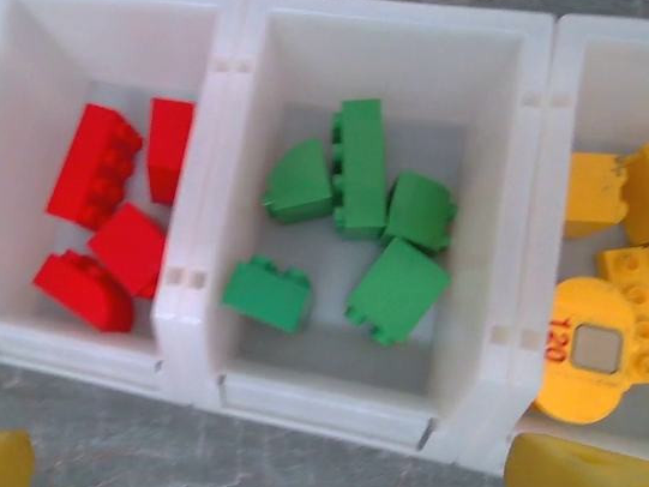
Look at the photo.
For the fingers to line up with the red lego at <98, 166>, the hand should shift 0.089 m left.
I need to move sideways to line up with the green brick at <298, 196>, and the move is 0.013 m right.
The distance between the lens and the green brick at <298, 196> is 0.225 m.
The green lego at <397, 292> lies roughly 0.136 m from the fingertips.
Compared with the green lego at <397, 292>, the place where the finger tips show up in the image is lower.
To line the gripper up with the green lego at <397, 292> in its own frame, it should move 0.058 m right and 0.026 m down.
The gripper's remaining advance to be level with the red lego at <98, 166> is 0.175 m.
